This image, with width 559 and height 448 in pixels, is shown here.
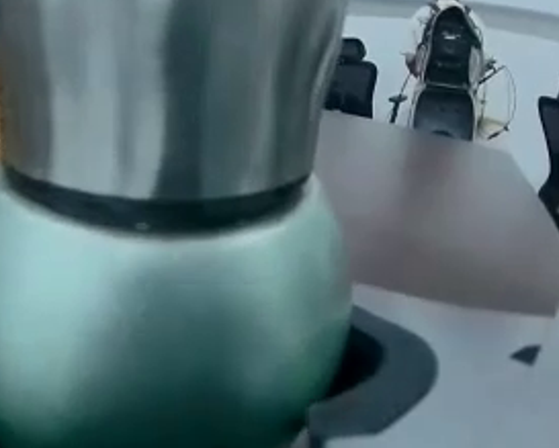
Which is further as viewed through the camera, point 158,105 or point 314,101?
point 314,101

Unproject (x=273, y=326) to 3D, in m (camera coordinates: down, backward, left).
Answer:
(0.021, -0.068, 0.001)

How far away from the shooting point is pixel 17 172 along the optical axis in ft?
0.161

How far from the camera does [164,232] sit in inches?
2.26

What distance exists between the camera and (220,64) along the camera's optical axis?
0.047 m

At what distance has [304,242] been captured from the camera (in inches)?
2.91

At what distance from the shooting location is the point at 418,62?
62.18 inches

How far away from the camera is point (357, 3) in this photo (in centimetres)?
229.6

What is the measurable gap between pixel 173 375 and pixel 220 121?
0.160 feet

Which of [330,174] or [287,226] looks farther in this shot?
[330,174]

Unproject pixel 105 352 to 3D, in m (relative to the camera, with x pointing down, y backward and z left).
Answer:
(0.026, -0.052, 0.029)

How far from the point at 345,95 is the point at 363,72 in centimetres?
19.9

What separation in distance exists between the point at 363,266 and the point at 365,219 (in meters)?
0.069

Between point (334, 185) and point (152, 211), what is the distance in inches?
11.71

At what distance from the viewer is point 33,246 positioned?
1.84 inches

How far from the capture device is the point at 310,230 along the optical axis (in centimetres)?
7.6

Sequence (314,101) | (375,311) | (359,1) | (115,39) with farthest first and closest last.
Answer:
(359,1), (375,311), (314,101), (115,39)

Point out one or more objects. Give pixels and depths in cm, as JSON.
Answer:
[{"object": "steel lid", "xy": [156, 29], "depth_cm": 4.0}]
